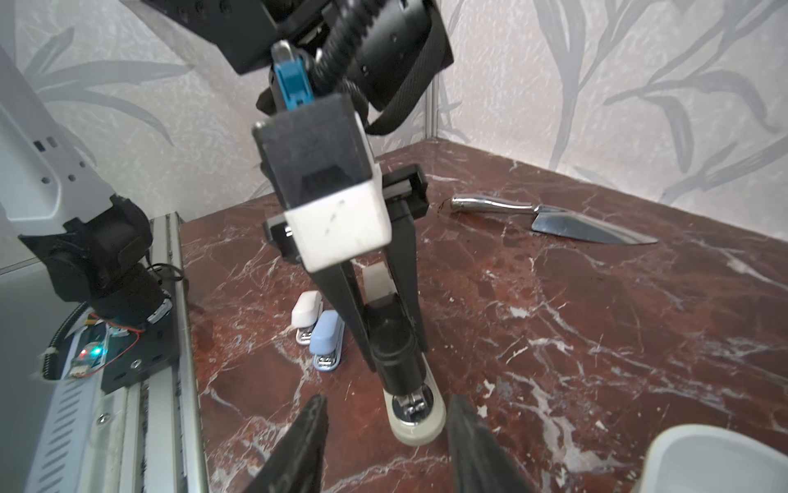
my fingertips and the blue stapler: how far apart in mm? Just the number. 205
